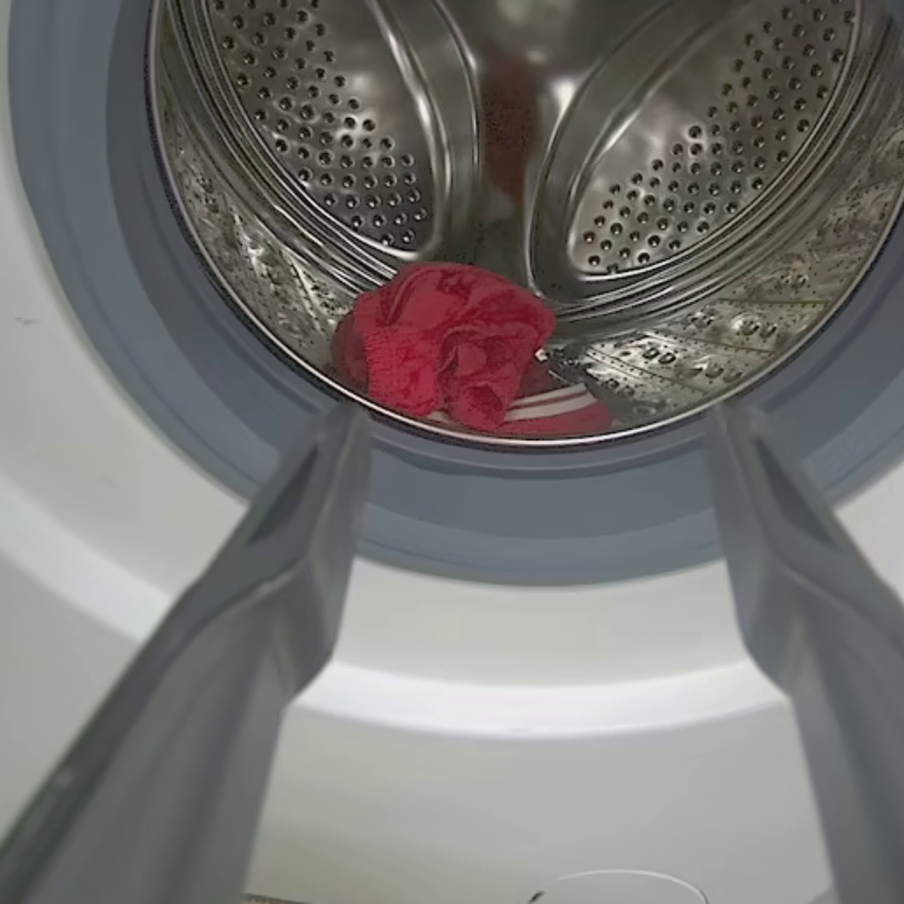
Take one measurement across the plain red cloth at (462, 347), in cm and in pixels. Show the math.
Physical size ≈ 11.3 cm
Edge pixels: (353, 307), (527, 372)
Apparent size = √((527 − 353)² + (372 − 307)²) = 186 px
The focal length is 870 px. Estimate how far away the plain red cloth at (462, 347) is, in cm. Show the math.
Depth = focal length × physical size / apparent size = 870 × 11.3 / 186 = 52.9 cm
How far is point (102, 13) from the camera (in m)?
0.248
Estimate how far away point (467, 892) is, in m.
0.499
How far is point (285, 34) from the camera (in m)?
0.627
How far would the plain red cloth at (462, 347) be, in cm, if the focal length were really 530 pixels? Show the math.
Depth = focal length × physical size / apparent size = 530 × 11.3 / 186 = 32.2 cm
